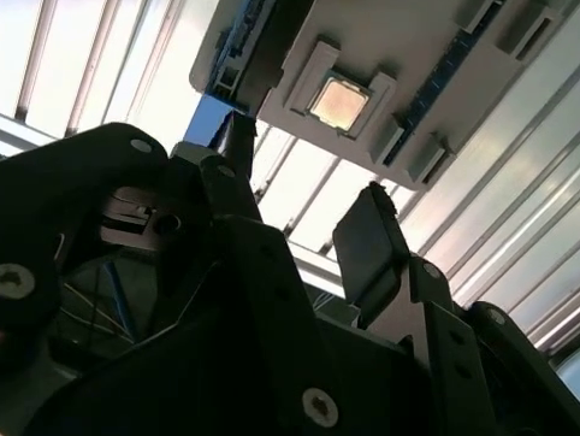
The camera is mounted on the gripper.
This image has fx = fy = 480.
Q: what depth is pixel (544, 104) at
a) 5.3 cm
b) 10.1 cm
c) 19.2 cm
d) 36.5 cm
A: d
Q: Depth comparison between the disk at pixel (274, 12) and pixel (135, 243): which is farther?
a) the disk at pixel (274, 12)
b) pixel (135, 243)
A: a
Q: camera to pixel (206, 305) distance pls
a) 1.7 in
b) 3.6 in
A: b
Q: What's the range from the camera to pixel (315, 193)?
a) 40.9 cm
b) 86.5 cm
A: a
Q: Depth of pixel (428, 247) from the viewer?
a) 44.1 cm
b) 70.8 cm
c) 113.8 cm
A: a
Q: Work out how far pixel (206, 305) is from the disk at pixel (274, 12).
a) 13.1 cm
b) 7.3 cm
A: a
